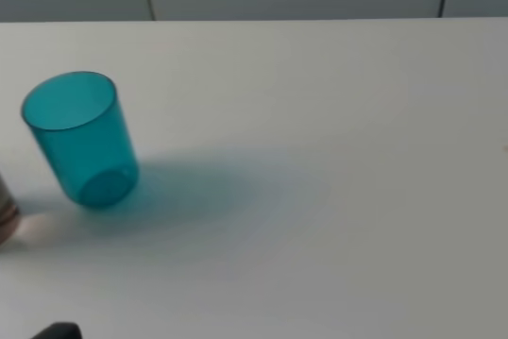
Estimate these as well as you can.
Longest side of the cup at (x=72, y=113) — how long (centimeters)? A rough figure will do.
10

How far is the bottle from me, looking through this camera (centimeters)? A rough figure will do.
43

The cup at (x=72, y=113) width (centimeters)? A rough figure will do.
6

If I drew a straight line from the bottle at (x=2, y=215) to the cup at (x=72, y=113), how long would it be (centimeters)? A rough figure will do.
9

